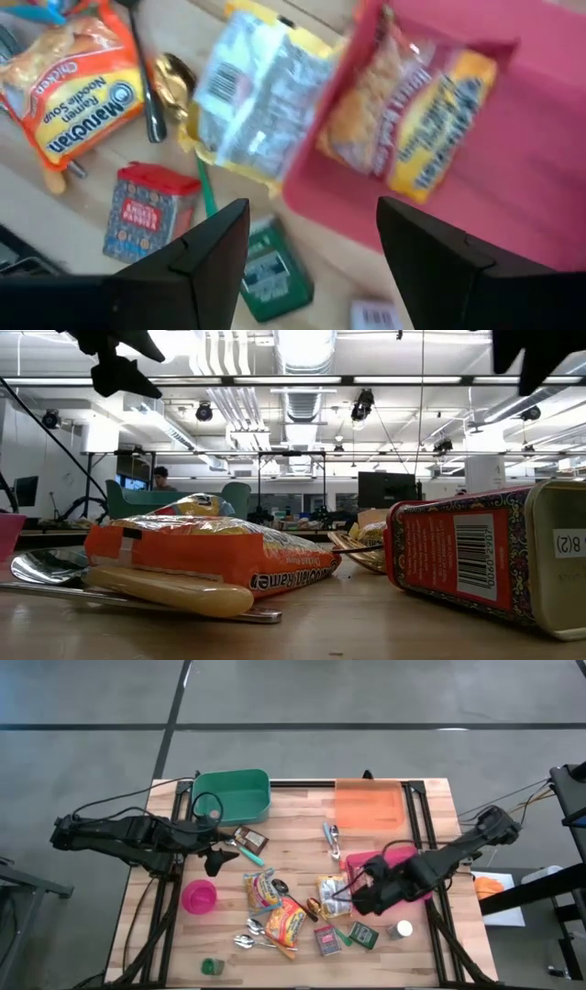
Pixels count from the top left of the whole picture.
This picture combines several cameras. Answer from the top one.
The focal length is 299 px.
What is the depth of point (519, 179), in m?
0.245
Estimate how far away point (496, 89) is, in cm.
24.2
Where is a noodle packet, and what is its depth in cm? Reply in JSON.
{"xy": [417, 124], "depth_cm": 20.9}
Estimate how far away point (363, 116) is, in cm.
21.3
